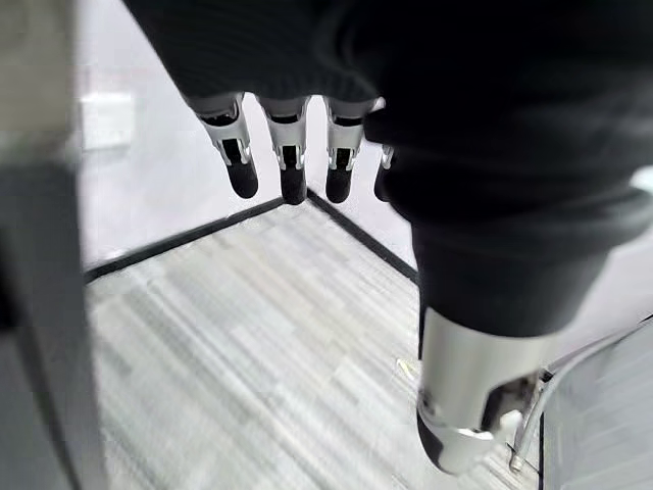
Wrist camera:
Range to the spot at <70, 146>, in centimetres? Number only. 12.8
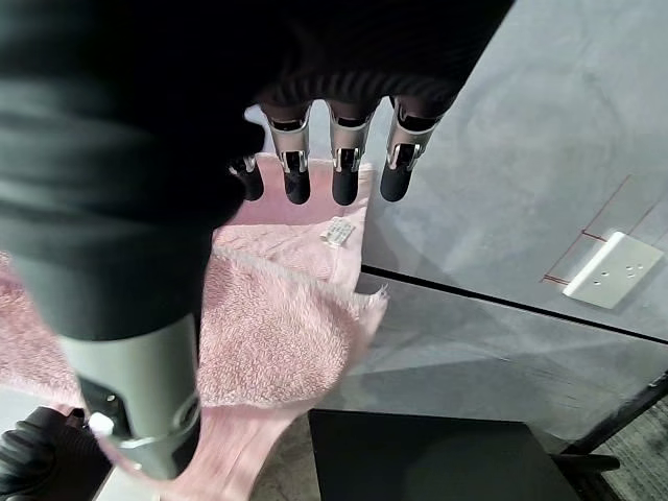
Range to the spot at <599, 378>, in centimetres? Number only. 47.5
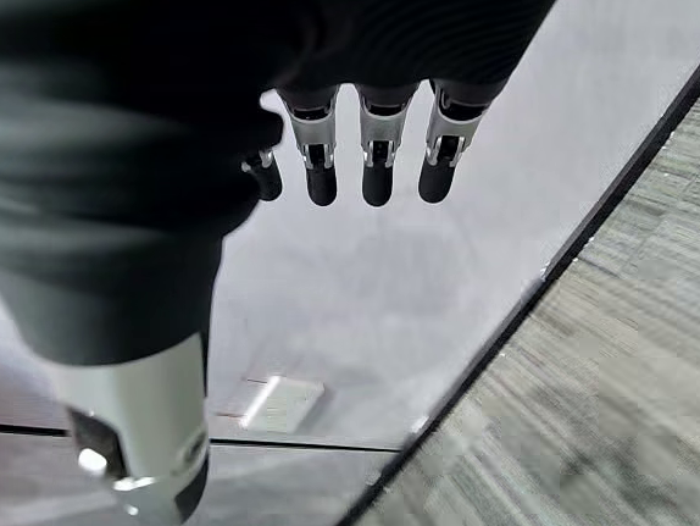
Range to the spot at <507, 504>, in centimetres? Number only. 59.3
